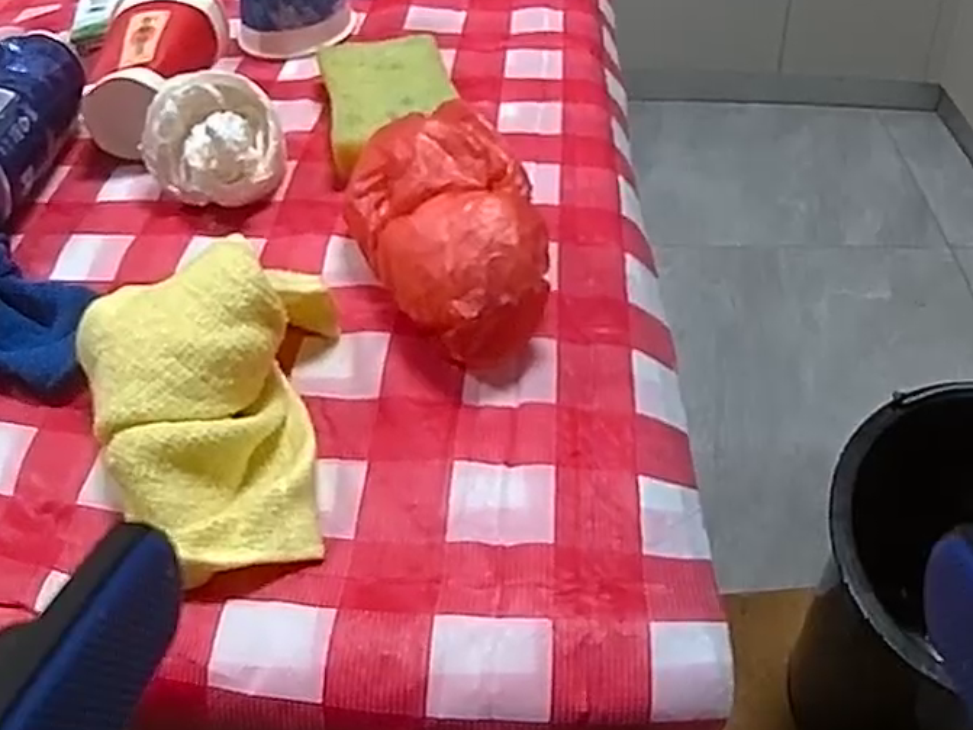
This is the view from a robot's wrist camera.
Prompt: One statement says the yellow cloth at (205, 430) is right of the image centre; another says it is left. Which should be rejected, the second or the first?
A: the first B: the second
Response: A

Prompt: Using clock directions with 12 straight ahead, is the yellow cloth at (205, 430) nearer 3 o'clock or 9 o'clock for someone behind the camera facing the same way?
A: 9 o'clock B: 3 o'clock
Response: A

